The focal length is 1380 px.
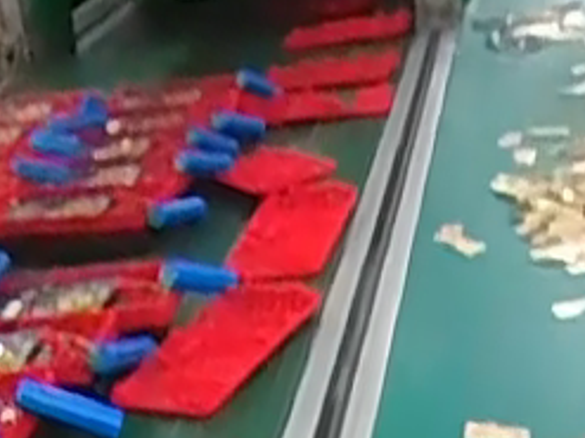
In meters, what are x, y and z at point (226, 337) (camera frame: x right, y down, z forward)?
(-0.035, 0.062, 0.729)

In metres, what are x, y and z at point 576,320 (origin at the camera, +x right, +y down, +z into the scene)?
(0.140, 0.050, 0.707)

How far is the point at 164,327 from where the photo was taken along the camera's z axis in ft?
2.41

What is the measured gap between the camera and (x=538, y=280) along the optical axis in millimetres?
755

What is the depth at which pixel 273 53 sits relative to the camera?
135.4 cm

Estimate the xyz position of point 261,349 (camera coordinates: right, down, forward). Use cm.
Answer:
(-1.6, 6.5, 69.4)

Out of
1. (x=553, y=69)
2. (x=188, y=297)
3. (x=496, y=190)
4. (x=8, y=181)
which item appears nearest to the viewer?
(x=188, y=297)

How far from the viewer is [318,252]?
0.81 m

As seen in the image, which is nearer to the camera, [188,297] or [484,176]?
[188,297]

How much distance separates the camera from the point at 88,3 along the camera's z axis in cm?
156.8

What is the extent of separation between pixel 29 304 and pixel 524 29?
0.63 metres

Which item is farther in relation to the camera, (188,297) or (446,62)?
(446,62)

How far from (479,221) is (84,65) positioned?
2.361ft

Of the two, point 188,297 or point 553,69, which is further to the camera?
point 553,69

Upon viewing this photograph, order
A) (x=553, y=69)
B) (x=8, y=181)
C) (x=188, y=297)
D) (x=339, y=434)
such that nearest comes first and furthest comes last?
(x=339, y=434) → (x=188, y=297) → (x=8, y=181) → (x=553, y=69)

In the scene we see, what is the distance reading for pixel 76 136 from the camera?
1.04 metres

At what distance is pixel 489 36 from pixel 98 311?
59.2 centimetres

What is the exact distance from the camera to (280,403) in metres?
0.65

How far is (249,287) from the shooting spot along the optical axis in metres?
0.77

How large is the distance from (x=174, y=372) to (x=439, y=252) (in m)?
0.19

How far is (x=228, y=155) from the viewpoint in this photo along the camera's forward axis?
98.9 centimetres

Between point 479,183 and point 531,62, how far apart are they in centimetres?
30.9

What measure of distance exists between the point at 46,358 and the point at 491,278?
24.5cm
